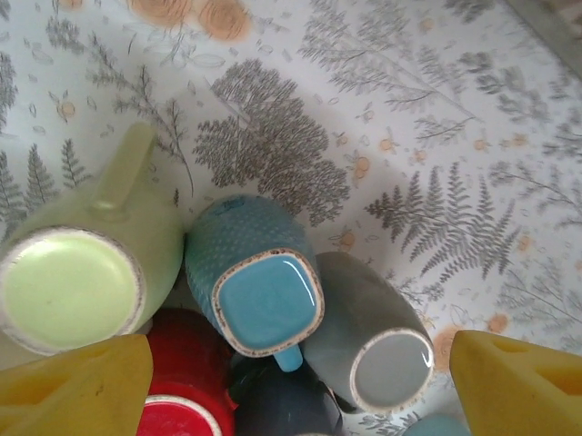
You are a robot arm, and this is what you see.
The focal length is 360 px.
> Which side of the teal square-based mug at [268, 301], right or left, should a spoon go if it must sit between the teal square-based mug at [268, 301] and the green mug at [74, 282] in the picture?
left
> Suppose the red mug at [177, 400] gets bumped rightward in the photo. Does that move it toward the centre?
yes
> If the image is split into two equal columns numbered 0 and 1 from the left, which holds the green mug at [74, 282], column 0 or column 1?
column 0
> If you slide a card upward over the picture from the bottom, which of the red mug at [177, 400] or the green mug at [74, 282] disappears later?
the green mug
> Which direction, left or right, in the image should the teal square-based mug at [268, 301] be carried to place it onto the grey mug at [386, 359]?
right
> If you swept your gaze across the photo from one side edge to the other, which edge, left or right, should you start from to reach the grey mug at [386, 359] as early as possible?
right
